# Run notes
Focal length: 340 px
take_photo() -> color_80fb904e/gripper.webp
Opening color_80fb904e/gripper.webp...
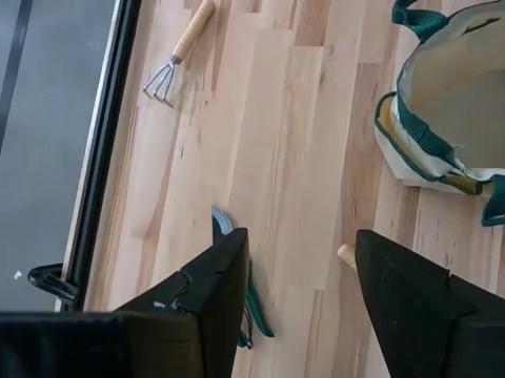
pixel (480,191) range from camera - 25.7 cm
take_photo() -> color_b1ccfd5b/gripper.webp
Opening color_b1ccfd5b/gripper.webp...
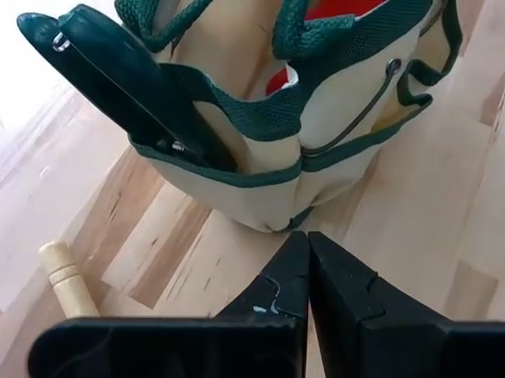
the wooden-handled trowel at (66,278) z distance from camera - 22.6 cm
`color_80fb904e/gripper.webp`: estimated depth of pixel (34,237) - 161.1 cm
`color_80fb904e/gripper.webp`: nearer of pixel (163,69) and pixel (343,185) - pixel (343,185)
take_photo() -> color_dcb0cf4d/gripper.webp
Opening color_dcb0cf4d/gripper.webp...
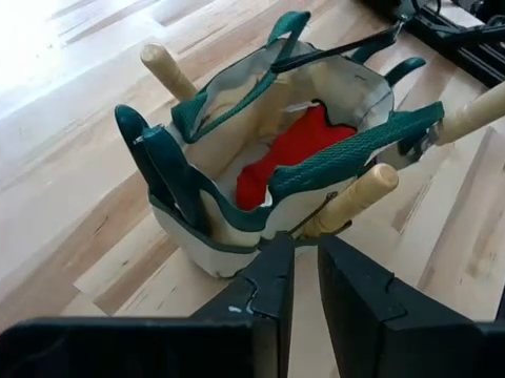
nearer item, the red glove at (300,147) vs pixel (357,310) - pixel (357,310)
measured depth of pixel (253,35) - 49.3 cm
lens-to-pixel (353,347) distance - 7.0 cm
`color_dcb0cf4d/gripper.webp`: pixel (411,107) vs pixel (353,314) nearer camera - pixel (353,314)
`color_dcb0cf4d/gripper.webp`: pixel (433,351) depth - 4.1 cm
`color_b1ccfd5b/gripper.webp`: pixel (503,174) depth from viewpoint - 26.9 cm
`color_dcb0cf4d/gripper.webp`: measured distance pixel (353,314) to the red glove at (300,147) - 24.0 cm
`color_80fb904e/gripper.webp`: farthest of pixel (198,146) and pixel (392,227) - pixel (198,146)
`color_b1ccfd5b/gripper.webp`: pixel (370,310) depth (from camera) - 5.8 cm
